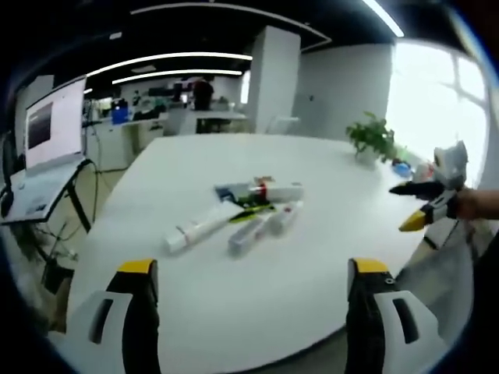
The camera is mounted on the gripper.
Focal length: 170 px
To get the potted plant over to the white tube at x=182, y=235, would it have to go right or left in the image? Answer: left
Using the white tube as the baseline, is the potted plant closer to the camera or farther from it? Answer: farther
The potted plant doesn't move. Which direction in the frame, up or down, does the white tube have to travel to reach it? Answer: up
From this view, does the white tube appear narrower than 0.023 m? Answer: no
